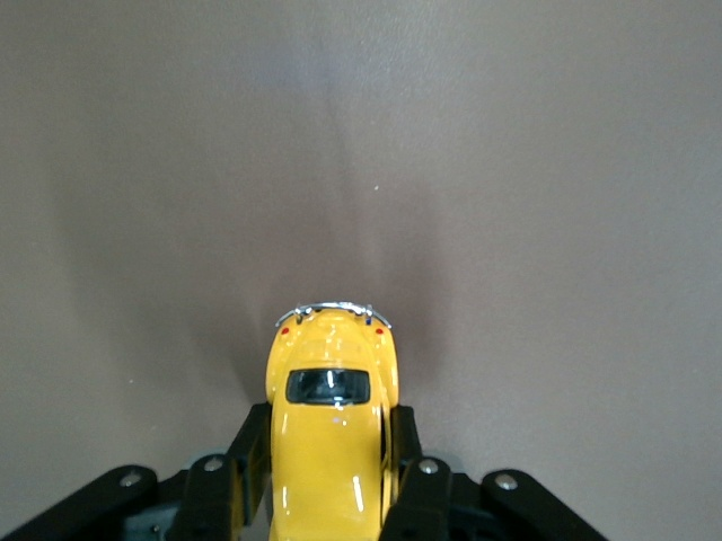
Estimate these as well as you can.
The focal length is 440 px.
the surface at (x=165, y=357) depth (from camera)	16.5cm
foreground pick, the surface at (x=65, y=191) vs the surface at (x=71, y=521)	The surface at (x=71, y=521)
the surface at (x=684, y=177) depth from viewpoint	15.8cm
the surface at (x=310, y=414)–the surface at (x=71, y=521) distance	6.6cm
